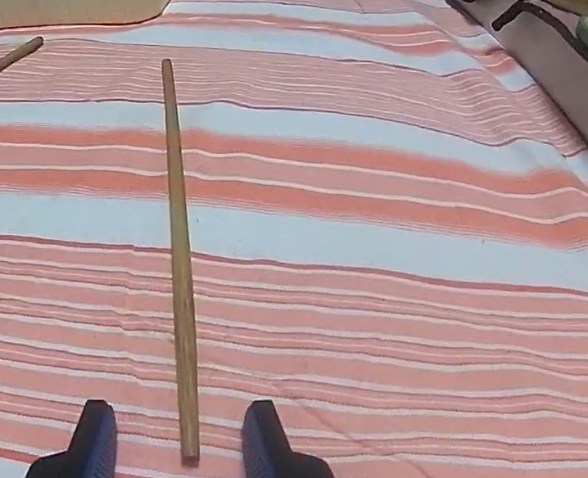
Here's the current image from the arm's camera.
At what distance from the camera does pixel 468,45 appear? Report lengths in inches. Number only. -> 14.6
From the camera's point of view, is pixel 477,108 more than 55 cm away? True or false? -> False.
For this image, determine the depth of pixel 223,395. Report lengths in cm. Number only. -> 12.8
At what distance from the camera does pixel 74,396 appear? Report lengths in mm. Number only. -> 119
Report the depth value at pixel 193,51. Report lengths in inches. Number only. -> 11.8
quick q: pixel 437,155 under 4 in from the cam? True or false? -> False.
